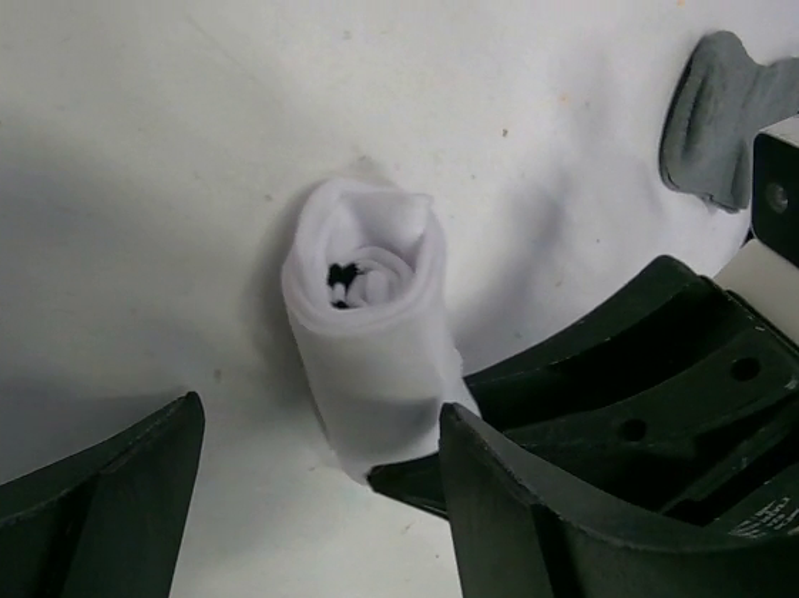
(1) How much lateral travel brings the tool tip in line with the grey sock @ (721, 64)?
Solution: right by 21.2 cm
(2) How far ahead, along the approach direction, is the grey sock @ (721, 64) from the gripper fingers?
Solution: 23.4 cm
